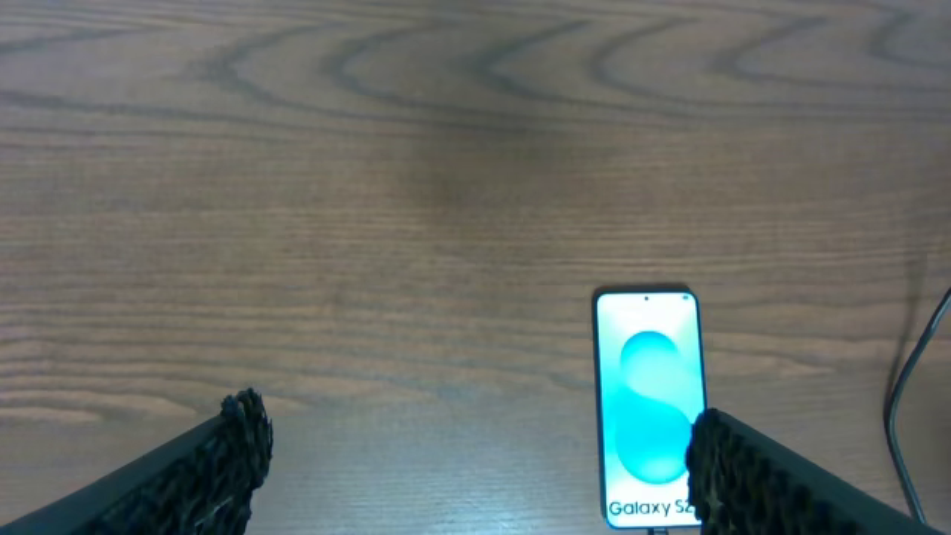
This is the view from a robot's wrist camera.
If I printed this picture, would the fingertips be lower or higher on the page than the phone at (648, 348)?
Lower.
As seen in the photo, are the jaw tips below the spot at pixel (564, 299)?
Yes.
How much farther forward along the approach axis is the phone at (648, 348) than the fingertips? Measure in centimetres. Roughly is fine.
21 cm.
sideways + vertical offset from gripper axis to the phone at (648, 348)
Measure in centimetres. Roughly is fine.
12 cm to the right / 13 cm down.
